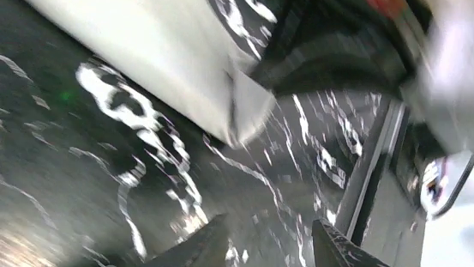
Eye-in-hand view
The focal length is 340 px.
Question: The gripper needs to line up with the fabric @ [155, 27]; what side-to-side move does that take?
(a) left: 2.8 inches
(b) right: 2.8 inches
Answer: (a)

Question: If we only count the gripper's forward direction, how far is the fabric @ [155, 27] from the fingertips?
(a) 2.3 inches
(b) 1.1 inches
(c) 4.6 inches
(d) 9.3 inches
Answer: (c)

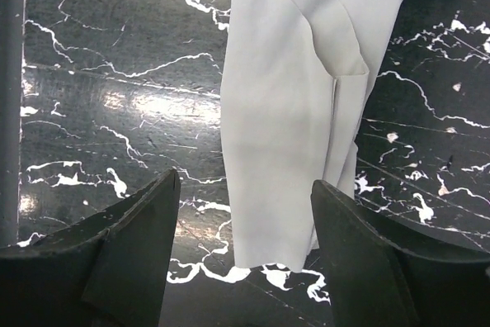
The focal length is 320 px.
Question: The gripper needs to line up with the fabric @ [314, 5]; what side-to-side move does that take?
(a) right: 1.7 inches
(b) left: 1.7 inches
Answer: (a)

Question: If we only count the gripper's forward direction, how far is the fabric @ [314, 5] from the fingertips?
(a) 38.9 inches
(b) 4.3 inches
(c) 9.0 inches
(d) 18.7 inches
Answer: (b)

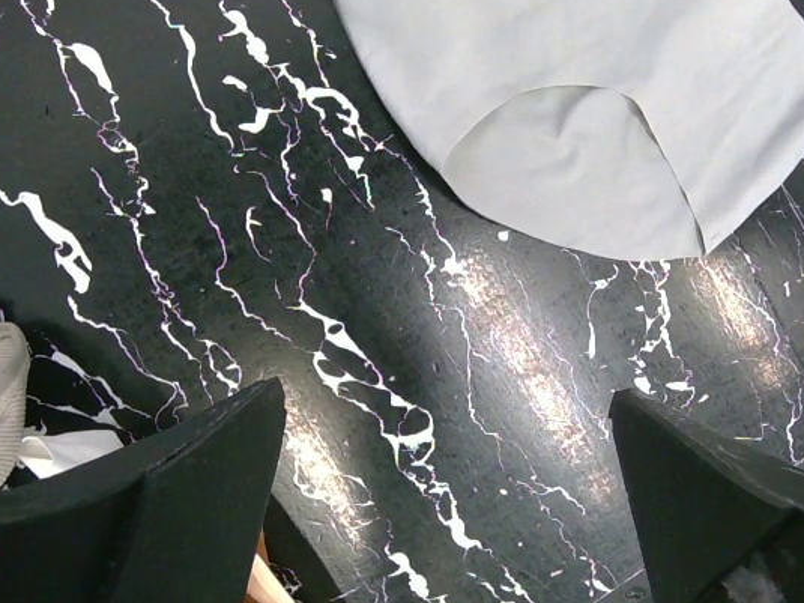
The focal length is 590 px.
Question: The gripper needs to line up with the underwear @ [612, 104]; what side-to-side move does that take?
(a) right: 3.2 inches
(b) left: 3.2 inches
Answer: (a)

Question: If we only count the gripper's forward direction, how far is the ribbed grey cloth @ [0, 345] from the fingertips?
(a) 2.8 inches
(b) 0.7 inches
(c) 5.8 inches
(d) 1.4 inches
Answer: (a)

